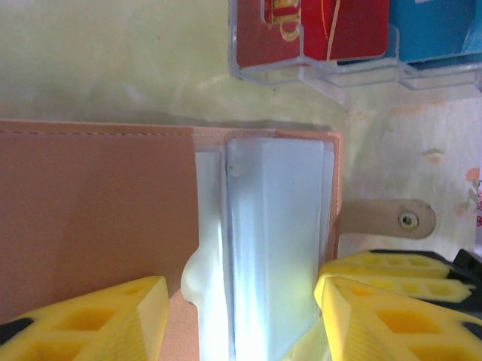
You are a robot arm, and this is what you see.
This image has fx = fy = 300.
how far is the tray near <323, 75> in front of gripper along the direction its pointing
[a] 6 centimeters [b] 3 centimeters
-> [a]
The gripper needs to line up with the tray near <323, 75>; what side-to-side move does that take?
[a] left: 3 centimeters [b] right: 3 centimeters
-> [b]
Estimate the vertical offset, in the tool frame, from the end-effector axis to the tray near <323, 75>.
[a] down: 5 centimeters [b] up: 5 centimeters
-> [b]
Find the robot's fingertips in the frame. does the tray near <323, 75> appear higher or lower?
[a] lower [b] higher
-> [b]
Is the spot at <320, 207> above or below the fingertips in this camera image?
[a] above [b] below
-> [a]
